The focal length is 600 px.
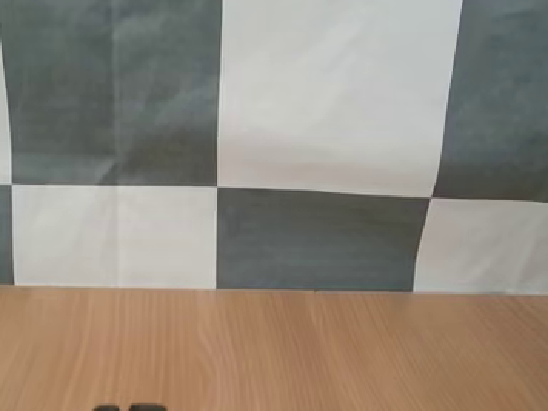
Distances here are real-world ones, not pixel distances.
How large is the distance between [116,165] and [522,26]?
287 mm

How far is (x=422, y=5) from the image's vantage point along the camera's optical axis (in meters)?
0.414

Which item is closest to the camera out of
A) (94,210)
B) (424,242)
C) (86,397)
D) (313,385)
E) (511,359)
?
(86,397)

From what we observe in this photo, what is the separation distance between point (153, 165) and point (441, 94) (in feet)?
0.674

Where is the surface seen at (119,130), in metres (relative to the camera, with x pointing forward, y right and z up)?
(0.429, -0.112, 0.055)

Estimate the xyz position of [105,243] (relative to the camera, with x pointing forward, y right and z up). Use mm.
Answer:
(444, -129, -29)

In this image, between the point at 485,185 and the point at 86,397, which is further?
the point at 485,185

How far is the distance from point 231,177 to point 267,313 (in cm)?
10.2

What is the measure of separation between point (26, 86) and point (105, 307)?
167mm

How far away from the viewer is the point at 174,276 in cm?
45.4

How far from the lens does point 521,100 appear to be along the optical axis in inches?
17.00

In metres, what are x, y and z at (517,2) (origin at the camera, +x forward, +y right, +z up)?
(0.414, 0.153, 0.127)

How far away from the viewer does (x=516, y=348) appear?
42.1 centimetres

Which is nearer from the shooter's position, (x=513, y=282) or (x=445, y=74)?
(x=445, y=74)

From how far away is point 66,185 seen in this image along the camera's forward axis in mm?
434

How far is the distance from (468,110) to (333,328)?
176mm

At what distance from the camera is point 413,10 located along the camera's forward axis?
41.5cm

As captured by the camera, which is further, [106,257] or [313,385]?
[106,257]

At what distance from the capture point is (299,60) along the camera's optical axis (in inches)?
16.63

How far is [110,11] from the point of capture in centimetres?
40.8

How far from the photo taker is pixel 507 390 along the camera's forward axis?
378 millimetres

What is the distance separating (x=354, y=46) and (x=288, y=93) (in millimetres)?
52

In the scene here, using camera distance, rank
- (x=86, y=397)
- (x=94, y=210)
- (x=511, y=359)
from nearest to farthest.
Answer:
1. (x=86, y=397)
2. (x=511, y=359)
3. (x=94, y=210)
